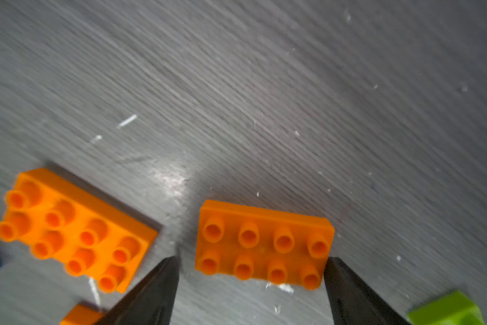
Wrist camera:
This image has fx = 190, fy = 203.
1. If the end effector should aim straight at the orange brick at (264, 246), what in-plane move is needed? [inches]
Aiming the tool tip at the orange brick at (264, 246) without moving forward requires 0.1 inches right and 0.7 inches up.
